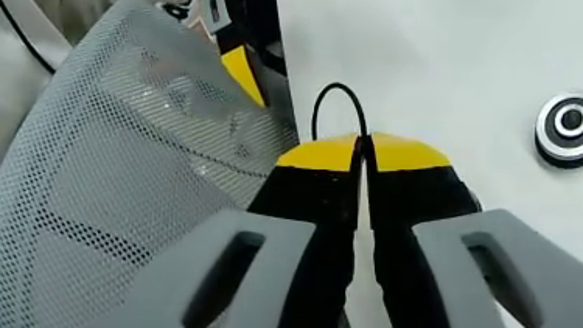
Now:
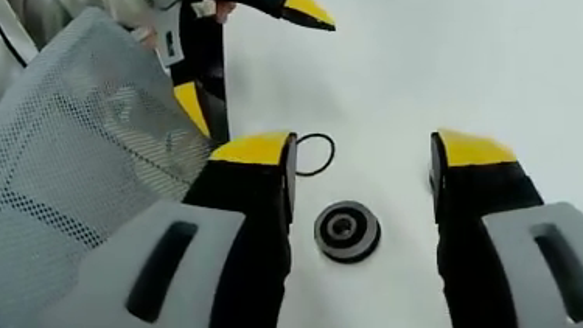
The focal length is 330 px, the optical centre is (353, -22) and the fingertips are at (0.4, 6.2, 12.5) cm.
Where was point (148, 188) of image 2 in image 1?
[208, 185]
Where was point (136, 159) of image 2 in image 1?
[190, 155]
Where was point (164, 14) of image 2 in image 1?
out of view
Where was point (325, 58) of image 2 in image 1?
[393, 4]
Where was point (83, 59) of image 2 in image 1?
[122, 53]
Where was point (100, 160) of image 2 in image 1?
[149, 162]
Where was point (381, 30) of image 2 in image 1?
out of view
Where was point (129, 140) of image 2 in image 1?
[184, 134]
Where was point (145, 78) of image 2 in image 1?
[197, 62]
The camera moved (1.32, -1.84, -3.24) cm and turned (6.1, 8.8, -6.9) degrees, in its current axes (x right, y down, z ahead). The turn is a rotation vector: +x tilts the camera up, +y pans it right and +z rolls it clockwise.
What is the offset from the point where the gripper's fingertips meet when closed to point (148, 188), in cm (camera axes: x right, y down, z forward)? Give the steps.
Match in image 1: (208, 185)
Lens distortion: too large to triangulate
Depth by eye ≈ 17.8 cm
Right of the camera ≈ -15.7 cm
Down from the camera ≈ 16.1 cm
Offset = (right, down, depth) − fingertips = (-15.7, 16.1, 17.8) − (0.4, 6.2, 12.5) = (-16.1, 9.9, 5.3) cm
Between the fingers? no
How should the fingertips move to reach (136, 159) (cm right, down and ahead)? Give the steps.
Match in image 1: (190, 155)
Lens distortion: too large to triangulate
Depth by eye ≈ 19.0 cm
Right of the camera ≈ -17.2 cm
Down from the camera ≈ 14.3 cm
Offset = (right, down, depth) − fingertips = (-17.2, 14.3, 19.0) − (0.4, 6.2, 12.5) = (-17.6, 8.1, 6.5) cm
Between the fingers? no
